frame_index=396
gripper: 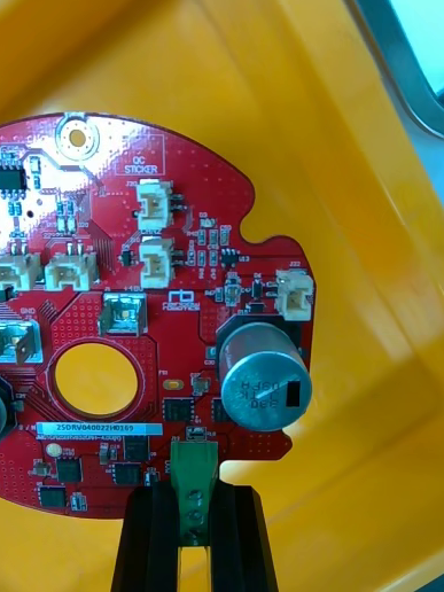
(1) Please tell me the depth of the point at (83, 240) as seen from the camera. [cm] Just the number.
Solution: 9.3
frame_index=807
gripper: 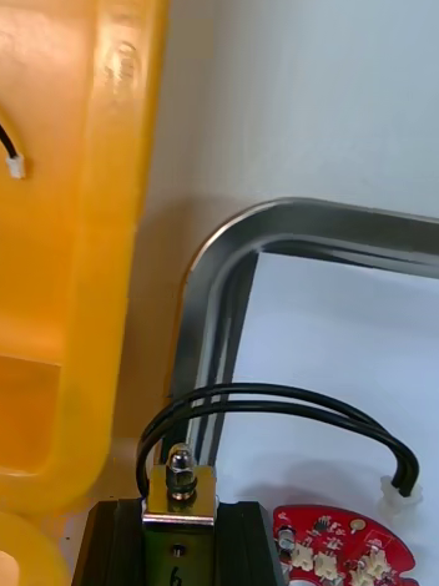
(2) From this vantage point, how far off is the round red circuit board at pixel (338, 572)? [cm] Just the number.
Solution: 21.8
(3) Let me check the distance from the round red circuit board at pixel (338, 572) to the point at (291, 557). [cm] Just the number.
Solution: 2.4
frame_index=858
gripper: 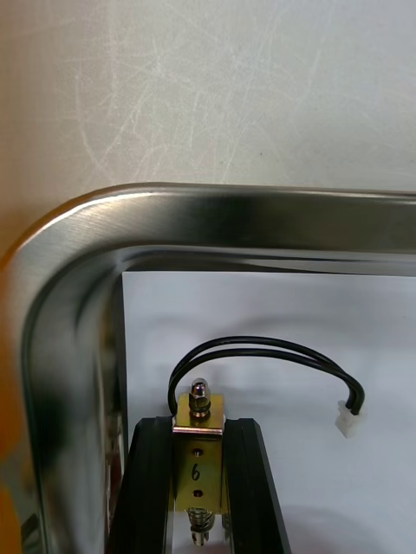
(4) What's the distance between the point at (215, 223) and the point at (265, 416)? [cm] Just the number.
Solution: 7.3
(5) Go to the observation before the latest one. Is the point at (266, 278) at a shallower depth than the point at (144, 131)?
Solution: No
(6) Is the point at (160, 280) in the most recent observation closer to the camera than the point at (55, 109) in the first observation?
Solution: Yes
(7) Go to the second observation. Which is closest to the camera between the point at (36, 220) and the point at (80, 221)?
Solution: point at (80, 221)
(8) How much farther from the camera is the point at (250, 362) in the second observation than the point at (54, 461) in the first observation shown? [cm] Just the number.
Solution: 9.3
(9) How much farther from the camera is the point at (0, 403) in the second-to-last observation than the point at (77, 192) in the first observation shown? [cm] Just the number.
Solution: 8.2
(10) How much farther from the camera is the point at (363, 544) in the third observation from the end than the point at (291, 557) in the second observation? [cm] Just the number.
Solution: 3.2
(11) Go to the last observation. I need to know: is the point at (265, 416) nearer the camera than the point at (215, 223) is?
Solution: No
